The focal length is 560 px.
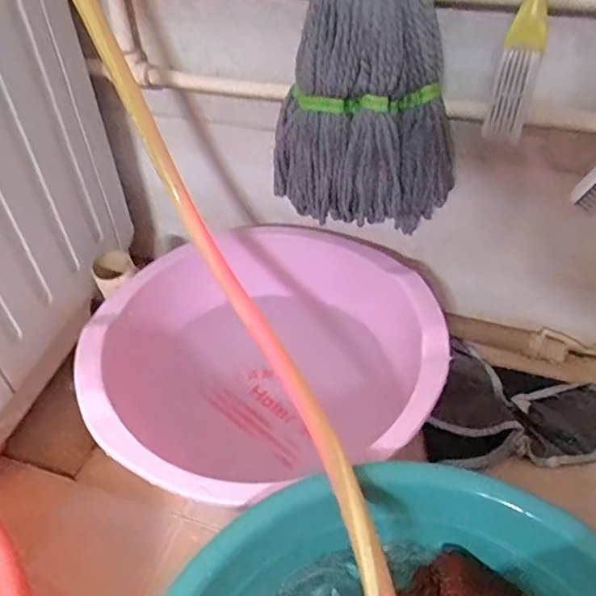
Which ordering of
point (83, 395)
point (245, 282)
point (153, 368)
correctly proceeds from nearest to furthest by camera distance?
point (83, 395)
point (153, 368)
point (245, 282)

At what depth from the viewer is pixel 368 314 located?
2.439ft

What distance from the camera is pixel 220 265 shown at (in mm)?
612

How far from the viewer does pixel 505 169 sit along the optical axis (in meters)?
0.65

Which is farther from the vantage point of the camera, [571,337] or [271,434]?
[571,337]

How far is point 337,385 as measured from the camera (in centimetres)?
75.6

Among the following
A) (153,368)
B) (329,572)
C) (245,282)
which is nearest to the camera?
(329,572)

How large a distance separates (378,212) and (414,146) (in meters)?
0.08

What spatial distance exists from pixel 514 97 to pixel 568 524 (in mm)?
378

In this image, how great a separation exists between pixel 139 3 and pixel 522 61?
1.433 feet

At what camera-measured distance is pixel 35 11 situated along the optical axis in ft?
1.82

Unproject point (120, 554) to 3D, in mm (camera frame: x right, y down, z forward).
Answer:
(-200, 289, 626)

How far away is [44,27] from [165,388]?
0.42m

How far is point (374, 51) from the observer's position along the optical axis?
1.581 feet

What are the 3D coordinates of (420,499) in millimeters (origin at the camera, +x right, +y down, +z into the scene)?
(109, 180, 496)

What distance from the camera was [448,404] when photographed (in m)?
0.73

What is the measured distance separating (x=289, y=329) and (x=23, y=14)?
1.564 feet

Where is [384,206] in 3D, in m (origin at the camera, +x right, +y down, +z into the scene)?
(0.091, -0.097, 0.589)

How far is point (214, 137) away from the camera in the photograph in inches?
30.06

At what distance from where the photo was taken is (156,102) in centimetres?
74.5

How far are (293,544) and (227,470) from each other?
18.2 centimetres

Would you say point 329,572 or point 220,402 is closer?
point 329,572
